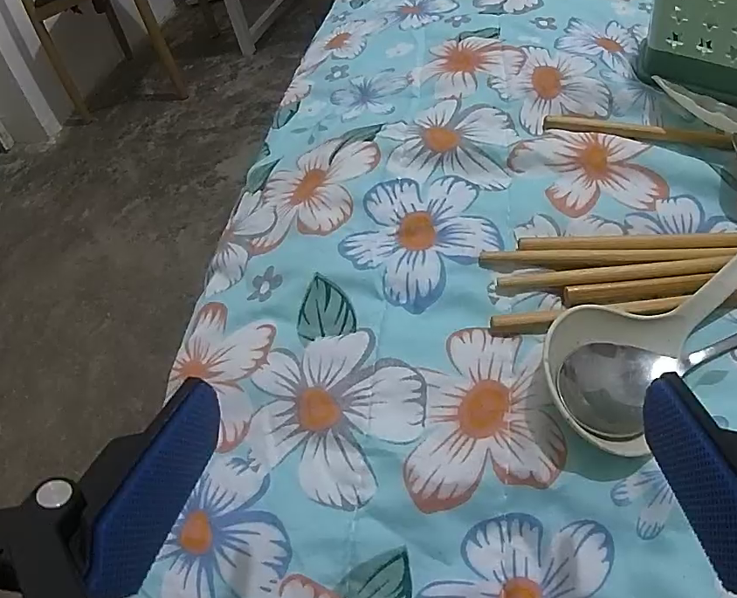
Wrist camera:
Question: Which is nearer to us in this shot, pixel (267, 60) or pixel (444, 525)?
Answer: pixel (444, 525)

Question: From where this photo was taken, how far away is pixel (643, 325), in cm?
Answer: 18.2 centimetres

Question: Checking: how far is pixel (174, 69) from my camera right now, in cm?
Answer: 123.0 centimetres

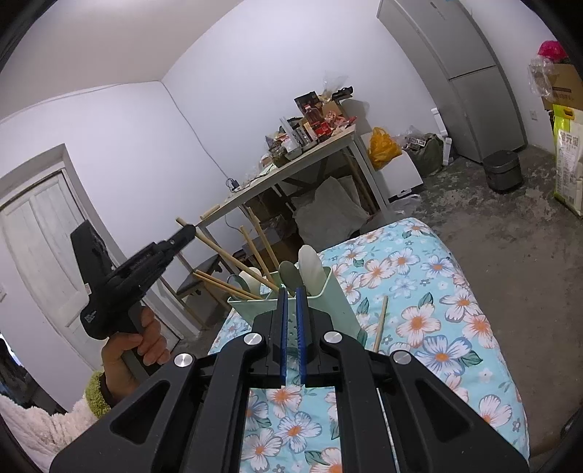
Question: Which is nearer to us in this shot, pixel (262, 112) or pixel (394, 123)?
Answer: pixel (394, 123)

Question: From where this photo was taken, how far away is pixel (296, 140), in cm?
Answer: 140.5 centimetres

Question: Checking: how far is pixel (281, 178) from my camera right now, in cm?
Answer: 111.6 centimetres

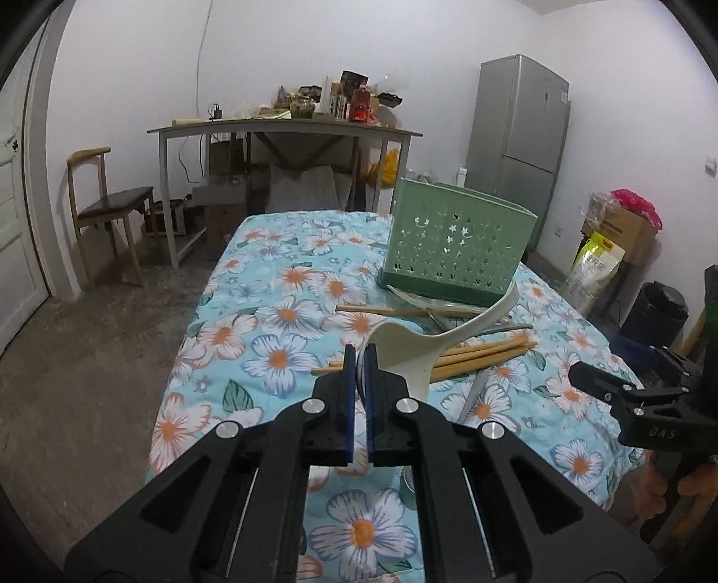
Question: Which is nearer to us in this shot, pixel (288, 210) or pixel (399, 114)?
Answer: pixel (288, 210)

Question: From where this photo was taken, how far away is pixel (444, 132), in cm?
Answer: 212.2 centimetres

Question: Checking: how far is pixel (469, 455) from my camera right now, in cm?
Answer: 6.2 centimetres

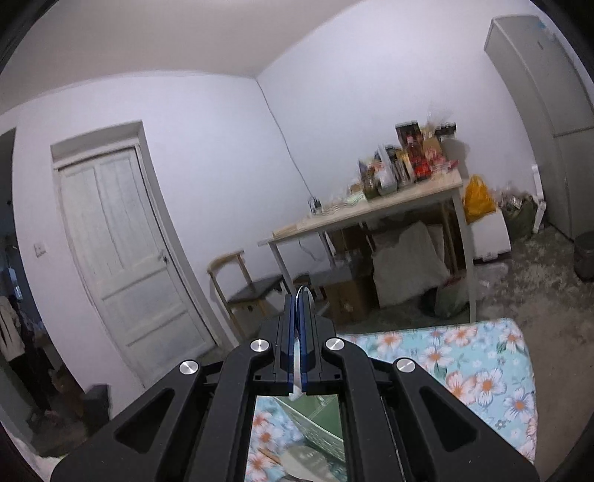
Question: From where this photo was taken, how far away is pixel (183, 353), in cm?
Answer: 161.4 centimetres

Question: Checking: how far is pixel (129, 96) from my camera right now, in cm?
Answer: 131.8 centimetres

